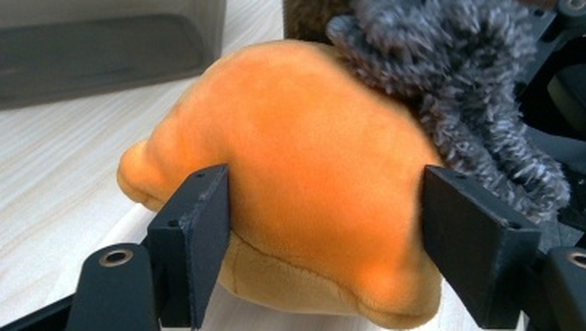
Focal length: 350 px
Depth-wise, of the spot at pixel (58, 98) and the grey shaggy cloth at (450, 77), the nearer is the grey shaggy cloth at (450, 77).
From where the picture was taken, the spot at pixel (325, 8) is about 12.0 cm away.
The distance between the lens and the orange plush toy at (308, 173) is 8.7 cm.
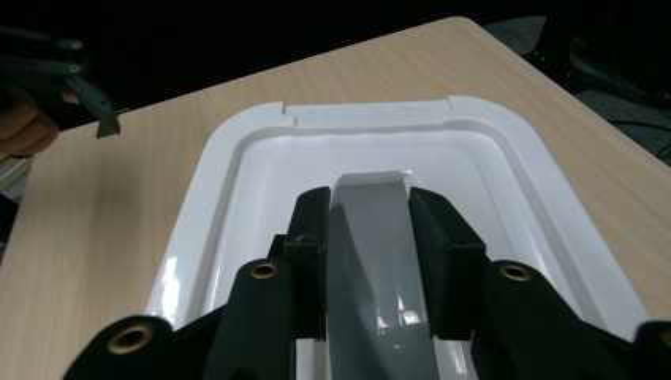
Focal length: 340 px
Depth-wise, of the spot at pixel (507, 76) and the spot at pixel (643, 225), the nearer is the spot at pixel (643, 225).
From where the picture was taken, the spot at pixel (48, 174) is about 39.0 cm away.
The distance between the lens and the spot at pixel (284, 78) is 45.4 cm.
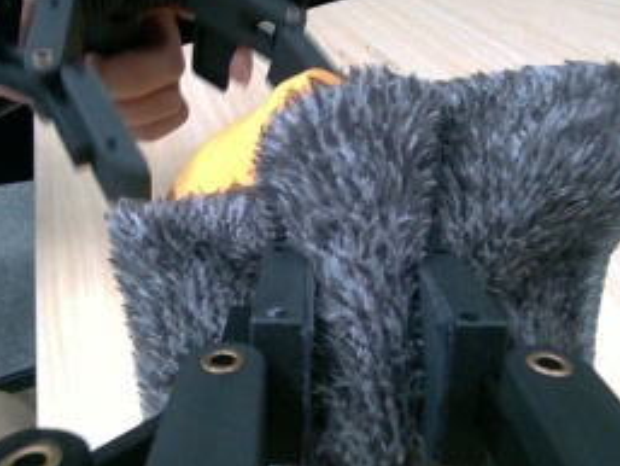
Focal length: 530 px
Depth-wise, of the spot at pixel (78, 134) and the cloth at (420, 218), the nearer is the cloth at (420, 218).
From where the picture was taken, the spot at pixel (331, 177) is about 8.8 cm away.
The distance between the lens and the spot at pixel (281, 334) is 7.4 cm.
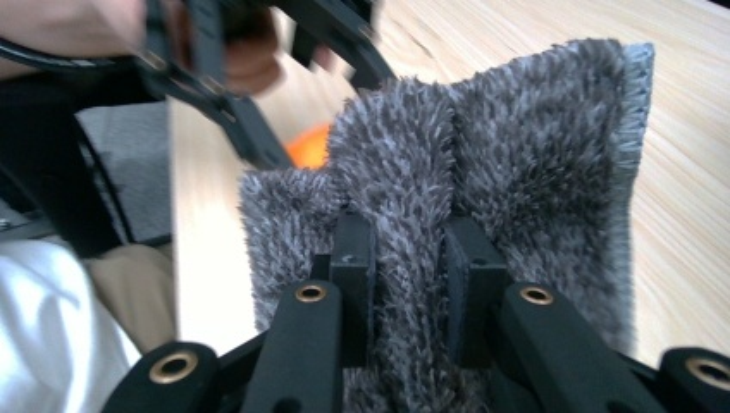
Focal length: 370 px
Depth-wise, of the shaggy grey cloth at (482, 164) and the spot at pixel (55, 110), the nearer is the shaggy grey cloth at (482, 164).
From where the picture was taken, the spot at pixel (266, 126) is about 14.3 cm away.
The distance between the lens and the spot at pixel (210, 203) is 27.5 cm.
